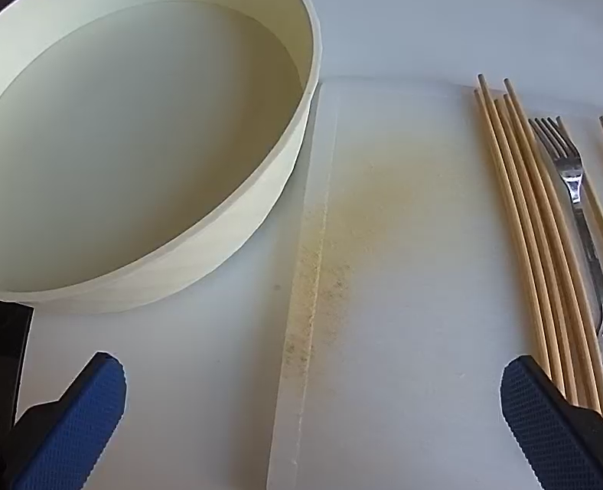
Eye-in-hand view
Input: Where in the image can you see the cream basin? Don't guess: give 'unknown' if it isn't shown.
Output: <115, 142>
